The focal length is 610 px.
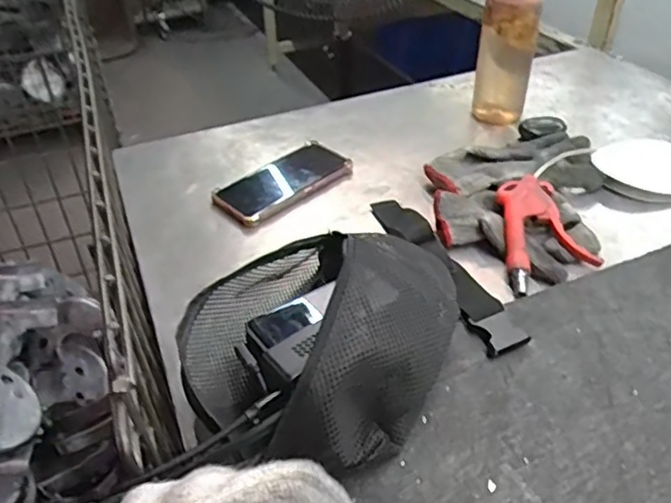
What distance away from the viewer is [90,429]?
38.37 inches

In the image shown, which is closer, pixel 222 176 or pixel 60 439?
pixel 222 176

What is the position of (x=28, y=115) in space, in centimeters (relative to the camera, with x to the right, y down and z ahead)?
(-114.3, -50.6, 226.6)

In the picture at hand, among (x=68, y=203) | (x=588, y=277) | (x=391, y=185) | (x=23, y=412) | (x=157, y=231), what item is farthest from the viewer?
(x=68, y=203)

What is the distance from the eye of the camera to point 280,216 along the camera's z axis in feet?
2.27

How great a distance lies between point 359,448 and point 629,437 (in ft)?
0.67

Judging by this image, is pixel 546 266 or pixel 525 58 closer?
pixel 546 266

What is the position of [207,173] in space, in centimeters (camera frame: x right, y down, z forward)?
(-15.8, -9.7, 75.5)

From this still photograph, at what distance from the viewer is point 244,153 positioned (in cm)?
81.3

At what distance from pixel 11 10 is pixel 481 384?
173.1 centimetres

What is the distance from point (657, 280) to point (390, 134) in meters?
0.41

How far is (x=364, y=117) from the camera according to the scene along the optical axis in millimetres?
887

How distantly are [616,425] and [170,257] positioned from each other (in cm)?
44.4

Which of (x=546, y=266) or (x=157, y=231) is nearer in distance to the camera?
(x=546, y=266)

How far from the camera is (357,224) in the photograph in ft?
2.26

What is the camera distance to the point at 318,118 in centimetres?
86.3

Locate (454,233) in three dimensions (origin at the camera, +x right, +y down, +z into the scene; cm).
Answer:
(12.4, -1.9, 63.3)

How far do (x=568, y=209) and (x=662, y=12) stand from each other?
1.21m

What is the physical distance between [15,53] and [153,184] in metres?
1.53

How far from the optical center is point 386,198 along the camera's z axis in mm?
719

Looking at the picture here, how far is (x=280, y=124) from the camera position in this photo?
849mm

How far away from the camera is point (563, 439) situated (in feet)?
1.48

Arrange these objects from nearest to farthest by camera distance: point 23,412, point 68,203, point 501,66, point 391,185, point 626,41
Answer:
1. point 391,185
2. point 501,66
3. point 23,412
4. point 68,203
5. point 626,41
